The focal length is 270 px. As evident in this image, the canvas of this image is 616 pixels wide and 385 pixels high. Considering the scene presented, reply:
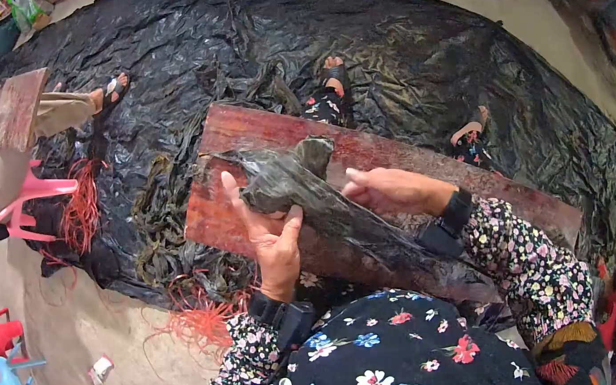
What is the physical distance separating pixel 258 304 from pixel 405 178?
255 mm

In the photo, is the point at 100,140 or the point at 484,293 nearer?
the point at 484,293

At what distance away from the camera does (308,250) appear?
45.3 centimetres

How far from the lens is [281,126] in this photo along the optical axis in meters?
0.45

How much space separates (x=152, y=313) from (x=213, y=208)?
66.7 centimetres

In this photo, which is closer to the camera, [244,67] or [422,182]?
[422,182]

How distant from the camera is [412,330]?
271 mm

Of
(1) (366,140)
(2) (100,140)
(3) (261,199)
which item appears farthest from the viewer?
(2) (100,140)

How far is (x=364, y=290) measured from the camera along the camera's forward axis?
47.0cm

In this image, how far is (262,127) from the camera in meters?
0.45

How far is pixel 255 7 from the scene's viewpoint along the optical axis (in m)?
0.96

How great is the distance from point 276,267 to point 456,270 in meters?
0.32

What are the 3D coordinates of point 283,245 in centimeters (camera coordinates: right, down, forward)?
(-2.9, 6.3, 31.8)

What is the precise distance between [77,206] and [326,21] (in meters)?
1.28

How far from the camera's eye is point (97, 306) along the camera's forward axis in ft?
2.64

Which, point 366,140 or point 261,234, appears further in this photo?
point 366,140

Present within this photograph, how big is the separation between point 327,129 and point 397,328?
313 millimetres

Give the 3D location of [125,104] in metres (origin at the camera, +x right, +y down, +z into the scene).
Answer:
(-0.749, -0.370, 0.909)

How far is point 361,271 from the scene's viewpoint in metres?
0.45

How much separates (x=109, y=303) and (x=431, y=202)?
3.732 feet

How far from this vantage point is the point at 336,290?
1.579ft

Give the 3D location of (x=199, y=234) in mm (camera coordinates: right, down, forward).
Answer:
(-191, 74, 454)

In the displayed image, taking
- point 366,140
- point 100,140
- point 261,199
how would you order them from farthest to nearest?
point 100,140 → point 366,140 → point 261,199
